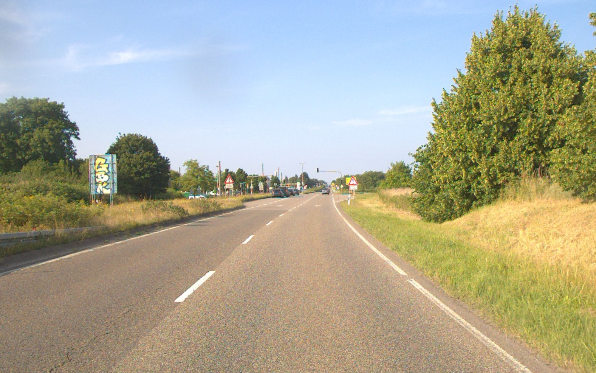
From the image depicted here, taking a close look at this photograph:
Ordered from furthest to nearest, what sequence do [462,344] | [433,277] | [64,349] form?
[433,277] → [462,344] → [64,349]

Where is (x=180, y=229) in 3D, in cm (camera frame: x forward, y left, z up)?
(2273, 437, -152)

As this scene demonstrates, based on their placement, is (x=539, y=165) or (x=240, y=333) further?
(x=539, y=165)

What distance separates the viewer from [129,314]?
742cm

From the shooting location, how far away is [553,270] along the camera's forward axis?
9206 mm

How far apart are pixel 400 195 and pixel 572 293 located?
139 ft

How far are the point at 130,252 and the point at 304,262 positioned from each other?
4504 mm

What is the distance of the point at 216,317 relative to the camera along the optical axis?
283 inches

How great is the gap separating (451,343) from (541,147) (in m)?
20.1

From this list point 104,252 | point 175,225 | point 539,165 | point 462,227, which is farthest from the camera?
point 175,225

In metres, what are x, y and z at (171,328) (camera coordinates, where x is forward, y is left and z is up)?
(6.63, 1.37, -1.46)

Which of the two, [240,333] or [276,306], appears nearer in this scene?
[240,333]

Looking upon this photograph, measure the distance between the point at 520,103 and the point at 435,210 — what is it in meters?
5.54

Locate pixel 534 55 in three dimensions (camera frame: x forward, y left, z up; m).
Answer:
(25.67, -10.06, 5.29)

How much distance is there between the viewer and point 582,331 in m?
5.78

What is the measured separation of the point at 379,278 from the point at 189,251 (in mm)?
5654

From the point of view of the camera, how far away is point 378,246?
16.0m

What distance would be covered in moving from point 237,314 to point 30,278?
15.7 feet

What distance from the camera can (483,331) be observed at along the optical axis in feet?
22.0

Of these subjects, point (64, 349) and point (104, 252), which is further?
point (104, 252)

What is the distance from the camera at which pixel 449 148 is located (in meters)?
25.5

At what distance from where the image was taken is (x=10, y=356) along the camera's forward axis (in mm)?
5584

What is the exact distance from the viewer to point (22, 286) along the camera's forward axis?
945cm
